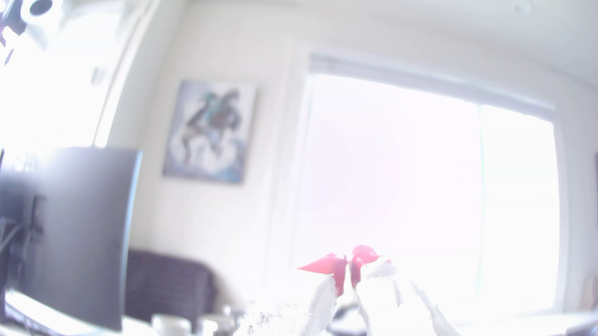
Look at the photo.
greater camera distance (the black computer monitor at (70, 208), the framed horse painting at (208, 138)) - The framed horse painting.
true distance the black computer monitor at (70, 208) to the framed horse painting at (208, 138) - 0.543 m.
